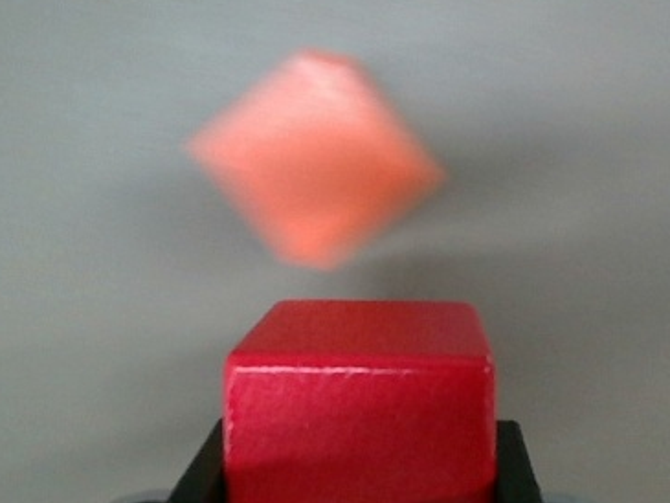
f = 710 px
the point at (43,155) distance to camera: 273 mm
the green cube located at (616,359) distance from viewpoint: can't see any green cube
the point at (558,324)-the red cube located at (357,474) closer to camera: the red cube located at (357,474)
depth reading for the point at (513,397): 283 mm
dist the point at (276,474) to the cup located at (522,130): cup not found
